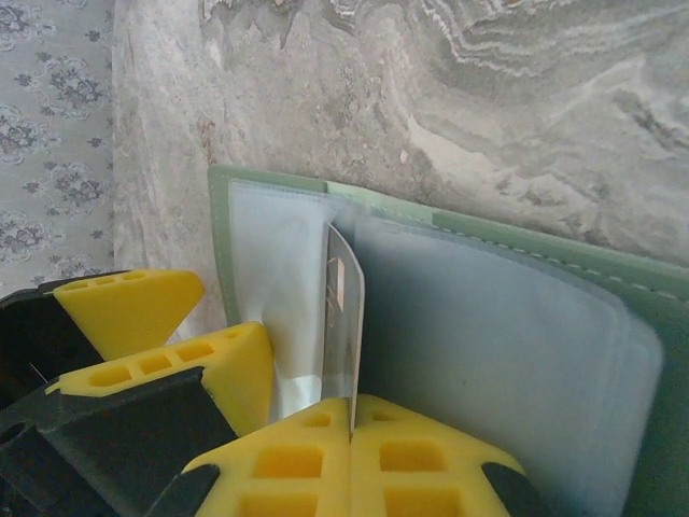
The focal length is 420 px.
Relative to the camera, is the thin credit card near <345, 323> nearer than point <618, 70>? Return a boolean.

false

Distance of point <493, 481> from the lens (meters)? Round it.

It's 0.06 meters away.

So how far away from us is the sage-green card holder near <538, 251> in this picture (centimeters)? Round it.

I'd say 7 centimeters.

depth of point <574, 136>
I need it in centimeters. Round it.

I'd estimate 7 centimeters.

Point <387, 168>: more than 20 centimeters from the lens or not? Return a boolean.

false

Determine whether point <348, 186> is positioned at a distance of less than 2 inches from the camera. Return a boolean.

false

